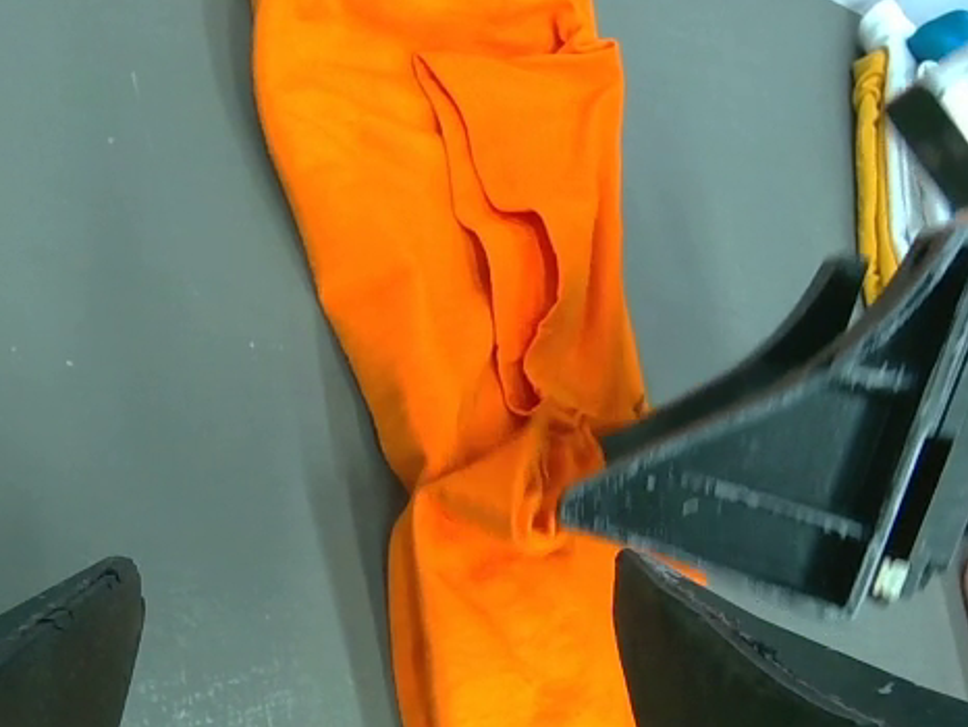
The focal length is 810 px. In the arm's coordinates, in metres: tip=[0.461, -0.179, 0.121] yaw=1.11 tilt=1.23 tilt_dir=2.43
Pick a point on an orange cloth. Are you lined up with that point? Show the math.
Orange cloth: at (443, 104)
Spot straight below the gripper: (176, 621)
Offset right in the picture ≈ 0.077 m
Offset up in the picture ≈ 0.189 m
Picture right, in the arm's axes = (cos(yaw), sin(yaw)) = (cos(1.11), sin(1.11)) = (0.445, 0.896)
Picture up, in the arm's axes = (-sin(yaw), cos(yaw)) = (-0.896, 0.445)
Move = offset right * picture right + offset up * picture up = 0.077 * (0.445, 0.896) + 0.189 * (-0.896, 0.445) = (-0.135, 0.153) m
Goal = tip + move = (0.461, -0.179) + (-0.135, 0.153) = (0.326, -0.026) m
Distance to move = sqrt((-0.135)^2 + 0.153^2) = 0.204 m
Lined up (within 0.02 m)? 0.204 >= 0.02, so no
